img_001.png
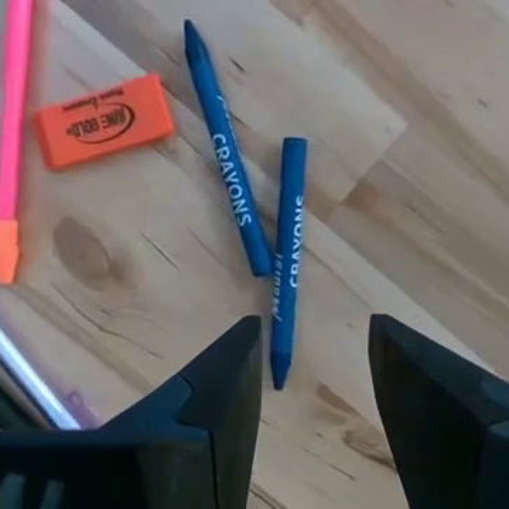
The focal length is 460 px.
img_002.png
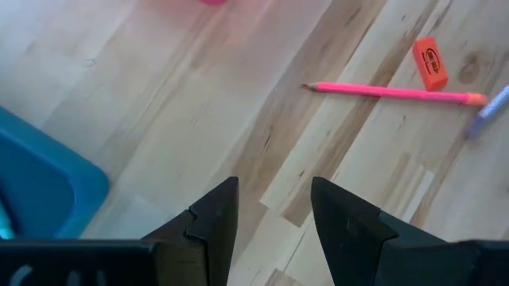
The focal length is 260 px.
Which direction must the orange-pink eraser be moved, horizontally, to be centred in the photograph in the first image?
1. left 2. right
2
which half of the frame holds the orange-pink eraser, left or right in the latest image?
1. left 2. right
2
